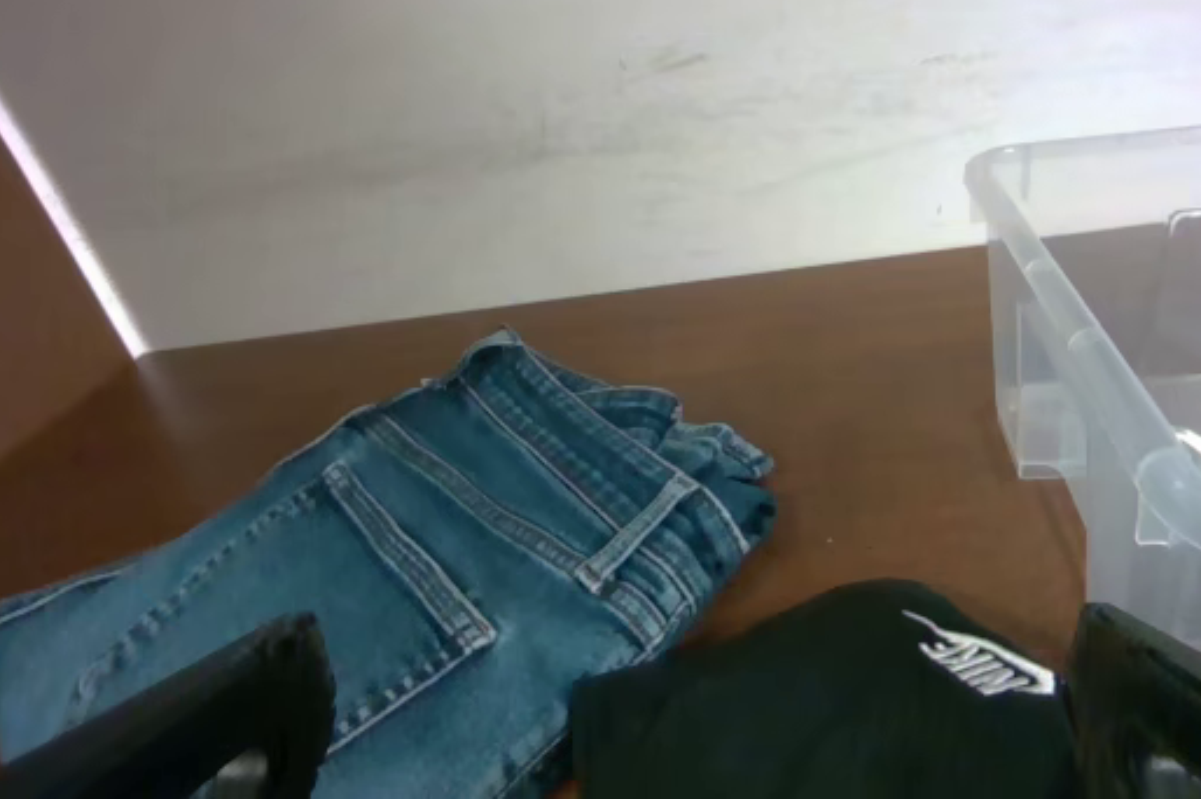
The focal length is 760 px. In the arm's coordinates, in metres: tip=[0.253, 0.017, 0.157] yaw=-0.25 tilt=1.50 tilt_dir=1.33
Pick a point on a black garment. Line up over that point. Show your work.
Black garment: at (865, 683)
Going straight down, the gripper lands: below the image
Gap right in the image ≈ 0.032 m
Gap up in the image ≈ 0.090 m
Image right, in the arm's axes = (cos(yaw), sin(yaw)) = (cos(-0.25), sin(-0.25)) = (0.969, -0.247)
Image up, in the arm's axes = (-sin(yaw), cos(yaw)) = (0.247, 0.969)
Move = gap right × image right + gap up × image up = 0.032 × (0.969, -0.247) + 0.090 × (0.247, 0.969) = (0.053, 0.079) m
New position = tip + move = (0.253, 0.017) + (0.053, 0.079) = (0.306, 0.096) m
Length of the move = √(0.053² + 0.079²) = 0.095 m
Lined up before moving (within 0.02 m)? 0.095 ≥ 0.02, so no
